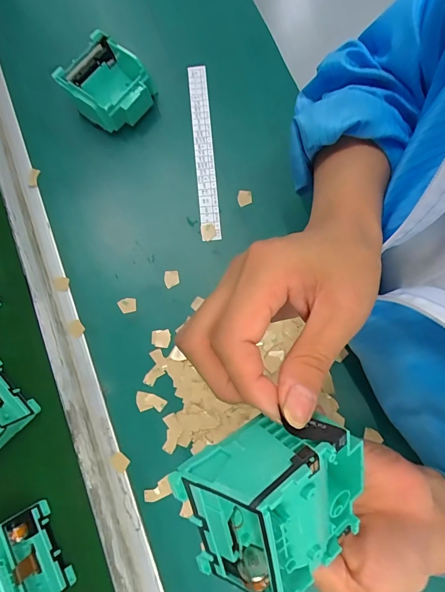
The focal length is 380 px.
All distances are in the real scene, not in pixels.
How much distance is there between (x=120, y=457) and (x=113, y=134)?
325mm

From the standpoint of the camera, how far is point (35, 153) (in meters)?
0.404

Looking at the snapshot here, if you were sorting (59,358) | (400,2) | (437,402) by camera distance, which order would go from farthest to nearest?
(59,358), (400,2), (437,402)

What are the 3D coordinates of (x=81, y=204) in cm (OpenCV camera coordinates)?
(-14.5, -9.4, 39.0)

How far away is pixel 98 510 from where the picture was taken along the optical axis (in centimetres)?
32.8

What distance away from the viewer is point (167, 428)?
0.339 metres

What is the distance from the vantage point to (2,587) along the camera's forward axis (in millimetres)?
289

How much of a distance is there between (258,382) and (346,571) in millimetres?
116

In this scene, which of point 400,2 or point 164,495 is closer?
point 400,2

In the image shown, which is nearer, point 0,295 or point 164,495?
point 164,495

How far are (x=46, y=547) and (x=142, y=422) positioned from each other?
125 mm

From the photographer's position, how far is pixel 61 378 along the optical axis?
35.4 centimetres

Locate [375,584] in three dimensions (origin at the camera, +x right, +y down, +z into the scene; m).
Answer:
(0.074, 0.140, 0.184)

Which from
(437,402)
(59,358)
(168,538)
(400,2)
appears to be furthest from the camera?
(59,358)

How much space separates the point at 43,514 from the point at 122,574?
84 millimetres

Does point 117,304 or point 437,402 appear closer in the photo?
point 437,402

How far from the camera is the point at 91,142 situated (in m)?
0.406

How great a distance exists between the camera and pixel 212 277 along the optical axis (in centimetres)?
37.6

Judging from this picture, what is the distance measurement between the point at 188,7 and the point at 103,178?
0.174 metres

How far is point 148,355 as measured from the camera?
1.163 ft

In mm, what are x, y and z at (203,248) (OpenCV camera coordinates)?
(-19, -48, 381)

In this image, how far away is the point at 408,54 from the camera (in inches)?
10.06

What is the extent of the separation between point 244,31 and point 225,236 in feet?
0.896
